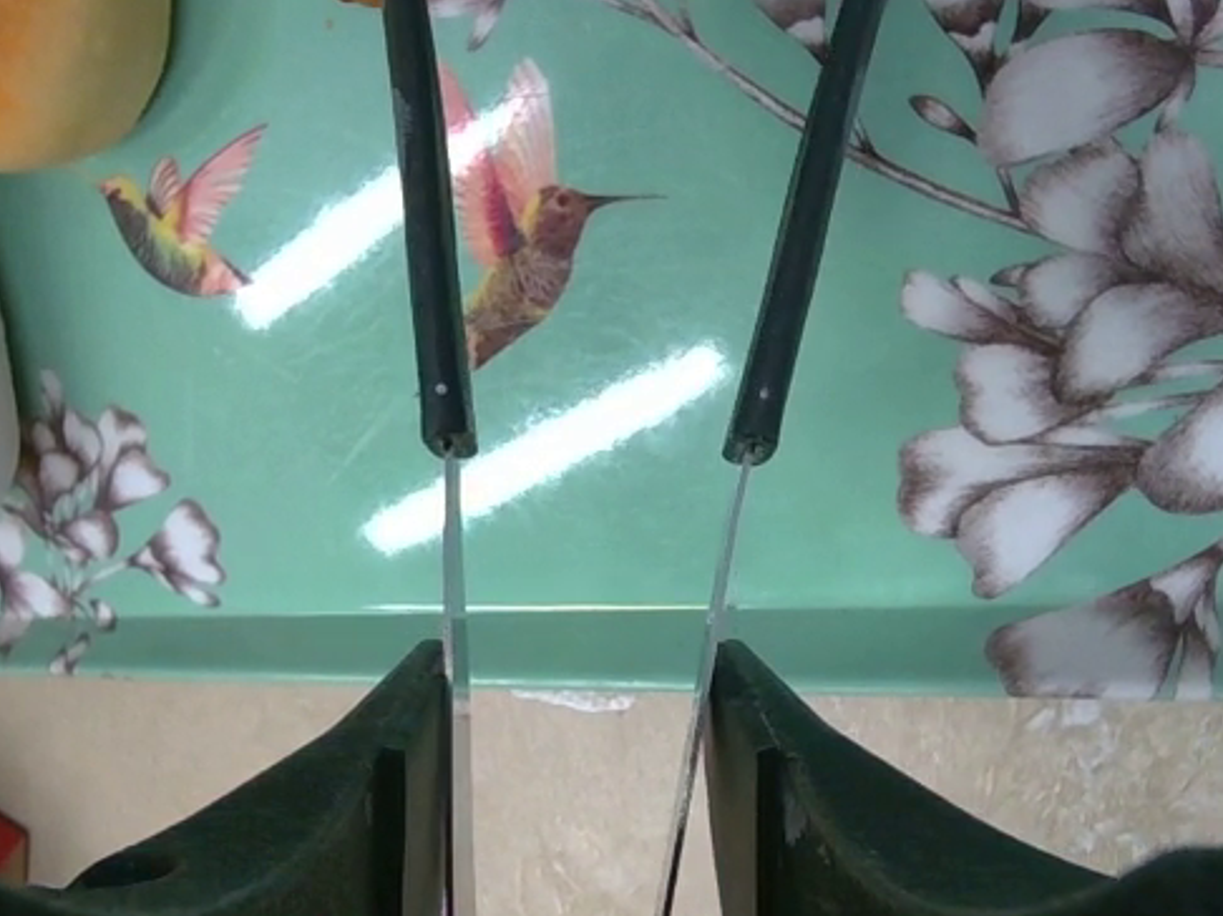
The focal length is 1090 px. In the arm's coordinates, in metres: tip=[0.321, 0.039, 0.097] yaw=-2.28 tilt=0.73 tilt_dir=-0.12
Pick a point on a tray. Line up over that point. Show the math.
Tray: at (1206, 449)
Where the gripper would land: (763, 516)
Gap right in the picture: about 0.076 m
Gap up in the picture: about 0.020 m
Picture right, in the arm's axes = (cos(yaw), sin(yaw)) = (cos(-2.28), sin(-2.28)) = (-0.651, -0.759)
Picture up, in the arm's axes = (-sin(yaw), cos(yaw)) = (0.759, -0.651)
Move = gap right * picture right + gap up * picture up = 0.076 * (-0.651, -0.759) + 0.020 * (0.759, -0.651) = (-0.034, -0.071) m
New position = tip + move = (0.321, 0.039) + (-0.034, -0.071) = (0.287, -0.032) m
Length of the move = sqrt((-0.034)^2 + (-0.071)^2) = 0.079 m
Lined up before moving (within 0.02 m)? 0.079 >= 0.02, so no
